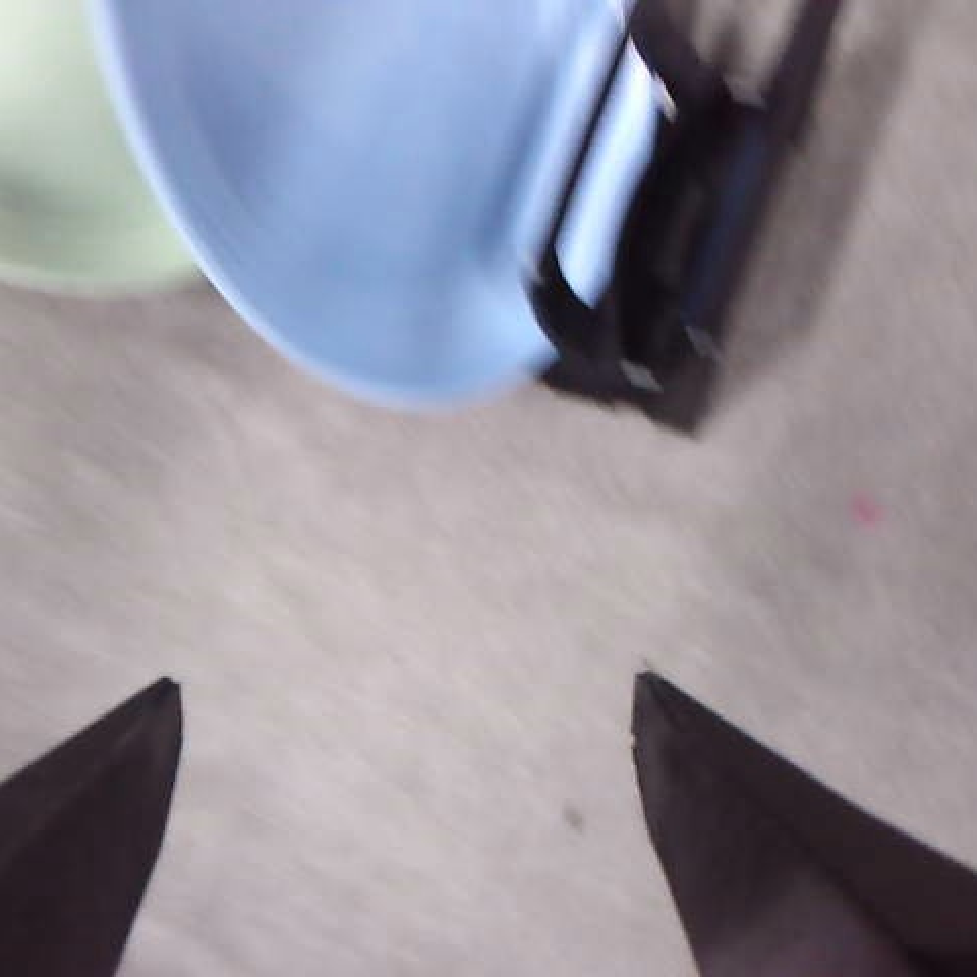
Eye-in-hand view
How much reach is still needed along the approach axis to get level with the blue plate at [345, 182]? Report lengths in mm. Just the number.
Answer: 195
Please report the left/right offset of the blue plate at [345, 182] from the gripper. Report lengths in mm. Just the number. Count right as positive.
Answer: -18
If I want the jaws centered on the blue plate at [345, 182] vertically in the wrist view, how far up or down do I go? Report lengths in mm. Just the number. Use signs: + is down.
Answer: -57
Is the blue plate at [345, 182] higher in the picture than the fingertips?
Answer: yes
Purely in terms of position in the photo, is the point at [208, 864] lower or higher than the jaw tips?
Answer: lower
